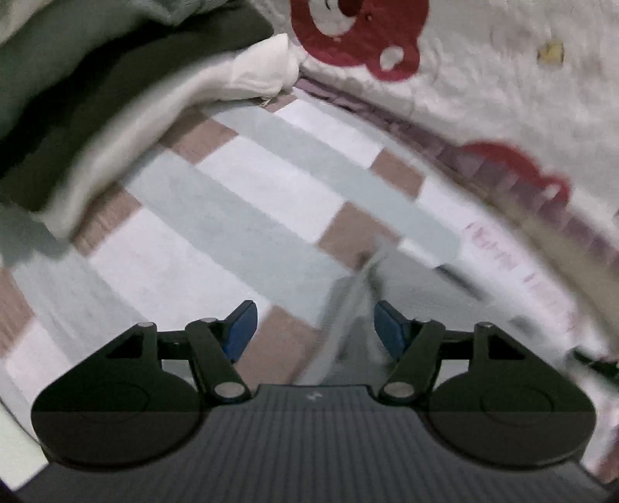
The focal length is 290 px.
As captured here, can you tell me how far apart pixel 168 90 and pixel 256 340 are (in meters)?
0.22

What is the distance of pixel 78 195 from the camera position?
15.8cm

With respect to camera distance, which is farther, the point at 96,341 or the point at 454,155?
the point at 454,155

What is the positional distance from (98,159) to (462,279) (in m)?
0.36

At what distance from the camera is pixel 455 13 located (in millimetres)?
244

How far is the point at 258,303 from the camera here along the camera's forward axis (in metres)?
0.20

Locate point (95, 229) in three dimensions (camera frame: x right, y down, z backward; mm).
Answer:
(-173, -7, -182)

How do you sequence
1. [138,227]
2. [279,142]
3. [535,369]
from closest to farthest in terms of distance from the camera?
[535,369], [138,227], [279,142]

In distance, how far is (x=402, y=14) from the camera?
28.0 cm

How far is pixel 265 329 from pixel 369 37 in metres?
0.38

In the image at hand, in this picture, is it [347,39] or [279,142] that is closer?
[279,142]

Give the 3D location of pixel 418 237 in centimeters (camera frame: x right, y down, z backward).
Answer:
(11.1, -0.1, -29.1)

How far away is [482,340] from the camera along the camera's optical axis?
0.247 ft

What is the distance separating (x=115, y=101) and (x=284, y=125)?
0.20 metres

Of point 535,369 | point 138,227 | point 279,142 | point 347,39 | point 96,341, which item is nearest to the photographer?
point 535,369

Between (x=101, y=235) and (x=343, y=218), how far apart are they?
21.4 cm

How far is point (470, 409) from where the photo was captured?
0.05 m

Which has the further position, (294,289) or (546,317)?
(546,317)

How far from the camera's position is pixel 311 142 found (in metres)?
0.32

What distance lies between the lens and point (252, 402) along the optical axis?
0.06 meters

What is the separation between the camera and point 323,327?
0.21 meters

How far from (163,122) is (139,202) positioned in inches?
2.98

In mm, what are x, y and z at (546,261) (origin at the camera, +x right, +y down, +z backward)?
(406, 40, -380)
